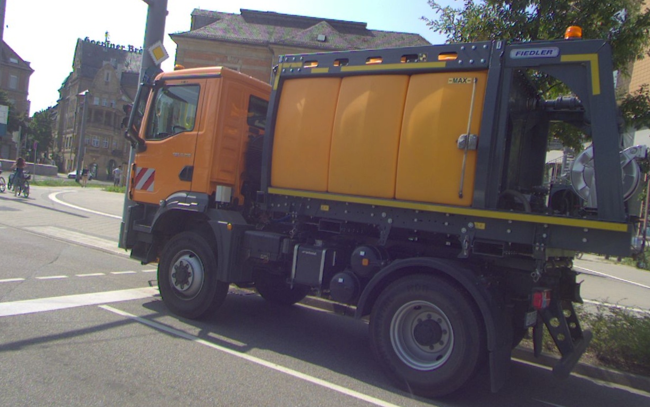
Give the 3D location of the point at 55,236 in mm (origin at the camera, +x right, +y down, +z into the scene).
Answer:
(-6498, 771, 12403)

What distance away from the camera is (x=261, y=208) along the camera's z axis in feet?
23.1

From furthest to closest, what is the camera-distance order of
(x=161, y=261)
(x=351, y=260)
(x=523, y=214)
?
1. (x=161, y=261)
2. (x=351, y=260)
3. (x=523, y=214)

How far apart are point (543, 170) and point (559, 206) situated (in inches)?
17.9

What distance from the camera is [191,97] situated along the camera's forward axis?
296 inches

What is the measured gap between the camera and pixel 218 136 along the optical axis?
6337 millimetres

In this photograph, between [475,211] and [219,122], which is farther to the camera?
[219,122]

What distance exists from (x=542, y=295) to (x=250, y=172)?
142 inches

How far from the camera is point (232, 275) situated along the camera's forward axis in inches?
235

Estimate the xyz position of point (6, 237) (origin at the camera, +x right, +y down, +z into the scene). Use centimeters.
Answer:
(-707, 72, 1137)

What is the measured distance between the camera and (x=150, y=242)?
6.72 metres

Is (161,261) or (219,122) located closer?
(219,122)

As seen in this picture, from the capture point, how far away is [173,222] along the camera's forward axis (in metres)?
6.84

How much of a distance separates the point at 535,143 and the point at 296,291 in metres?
3.82

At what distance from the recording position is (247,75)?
6.79 metres

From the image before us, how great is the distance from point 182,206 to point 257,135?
4.62ft

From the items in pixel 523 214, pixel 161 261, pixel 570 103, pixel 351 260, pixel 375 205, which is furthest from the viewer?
pixel 161 261

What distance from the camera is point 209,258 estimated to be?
242 inches

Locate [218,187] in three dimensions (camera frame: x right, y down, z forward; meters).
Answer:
(-1.28, -0.18, 6.21)

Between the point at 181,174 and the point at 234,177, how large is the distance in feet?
2.15

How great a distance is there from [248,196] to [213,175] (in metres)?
0.64

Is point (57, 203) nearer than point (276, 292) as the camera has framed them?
No

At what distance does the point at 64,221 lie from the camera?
15.5 metres
